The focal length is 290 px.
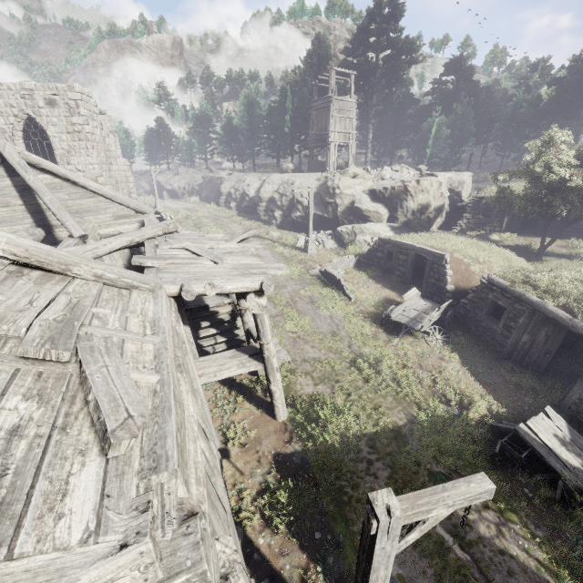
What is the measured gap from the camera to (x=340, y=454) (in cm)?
806

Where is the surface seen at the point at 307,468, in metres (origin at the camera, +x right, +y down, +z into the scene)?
(0.44, 4.90, 8.05)

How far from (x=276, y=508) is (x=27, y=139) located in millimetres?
26851

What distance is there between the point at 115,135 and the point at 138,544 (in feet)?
103

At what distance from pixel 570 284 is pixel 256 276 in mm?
12295

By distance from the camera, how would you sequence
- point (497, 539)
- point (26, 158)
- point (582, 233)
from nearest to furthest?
point (497, 539)
point (26, 158)
point (582, 233)

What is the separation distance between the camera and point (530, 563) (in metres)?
6.30

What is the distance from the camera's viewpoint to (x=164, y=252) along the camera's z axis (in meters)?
8.23

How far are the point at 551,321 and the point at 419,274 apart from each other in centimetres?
780

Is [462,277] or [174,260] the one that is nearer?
[174,260]

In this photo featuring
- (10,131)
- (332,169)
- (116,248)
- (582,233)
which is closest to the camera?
(116,248)

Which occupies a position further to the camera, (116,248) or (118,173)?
(118,173)

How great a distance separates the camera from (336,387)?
10367 millimetres

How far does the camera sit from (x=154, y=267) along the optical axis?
23.8 feet

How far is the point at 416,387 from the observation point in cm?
1073

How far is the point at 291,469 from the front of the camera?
8023 mm

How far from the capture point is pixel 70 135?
17109mm

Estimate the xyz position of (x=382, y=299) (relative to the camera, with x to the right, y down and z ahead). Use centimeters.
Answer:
(509, 43, 1638)

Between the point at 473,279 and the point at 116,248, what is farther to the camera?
the point at 473,279

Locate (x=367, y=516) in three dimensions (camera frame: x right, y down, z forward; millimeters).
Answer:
(818, 2415, 3135)

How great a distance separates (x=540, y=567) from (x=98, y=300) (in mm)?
10433

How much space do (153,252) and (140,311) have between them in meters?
3.90

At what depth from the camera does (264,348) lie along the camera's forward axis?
26.3 ft
